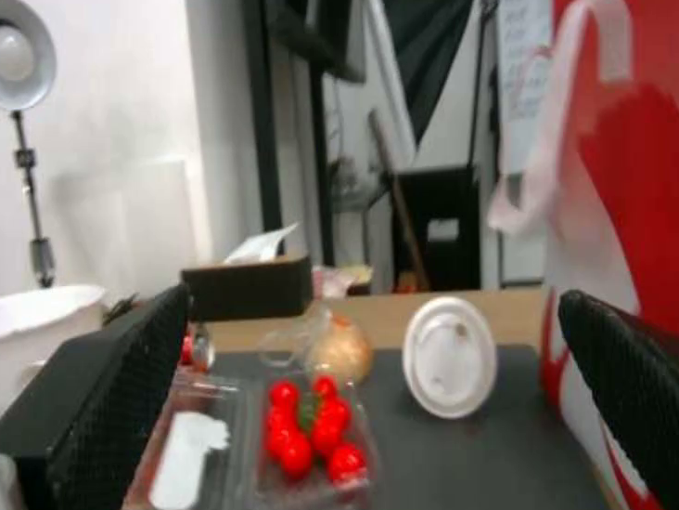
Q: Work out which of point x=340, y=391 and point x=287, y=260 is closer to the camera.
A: Point x=340, y=391, it seems.
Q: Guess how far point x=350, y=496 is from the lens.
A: 34.1 centimeters, roughly.
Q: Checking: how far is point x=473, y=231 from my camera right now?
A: Roughly 279.5 centimeters.
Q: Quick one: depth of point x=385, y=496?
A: Roughly 35.5 centimeters.
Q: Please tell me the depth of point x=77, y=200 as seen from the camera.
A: 100.8 centimeters.
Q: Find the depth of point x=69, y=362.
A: About 8.8 centimeters.
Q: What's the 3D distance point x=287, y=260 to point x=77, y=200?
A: Close to 54.3 centimeters.
